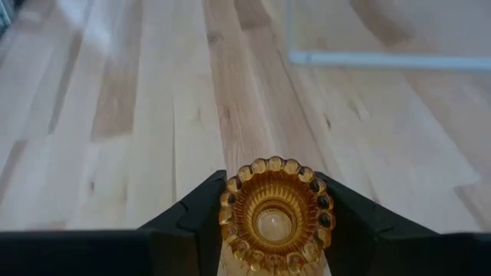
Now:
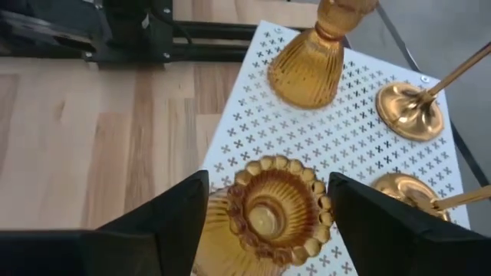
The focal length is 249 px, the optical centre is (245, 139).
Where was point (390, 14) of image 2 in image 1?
out of view
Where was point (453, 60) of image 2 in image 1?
out of view
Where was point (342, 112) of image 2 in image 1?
out of view
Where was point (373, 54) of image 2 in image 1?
out of view
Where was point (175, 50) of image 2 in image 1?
out of view
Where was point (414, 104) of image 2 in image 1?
out of view
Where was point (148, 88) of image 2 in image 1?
out of view
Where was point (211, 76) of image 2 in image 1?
out of view
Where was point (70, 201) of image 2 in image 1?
[193, 12]
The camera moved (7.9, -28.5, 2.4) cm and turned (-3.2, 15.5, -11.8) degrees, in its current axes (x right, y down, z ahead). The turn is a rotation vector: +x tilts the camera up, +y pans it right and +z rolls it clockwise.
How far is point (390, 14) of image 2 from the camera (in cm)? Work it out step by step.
Same point in image 1: out of view, so can't triangulate
Estimated depth ≈ 226.6 cm
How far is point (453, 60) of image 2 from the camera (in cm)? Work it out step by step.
Same point in image 1: out of view, so can't triangulate
Estimated depth ≈ 208.9 cm
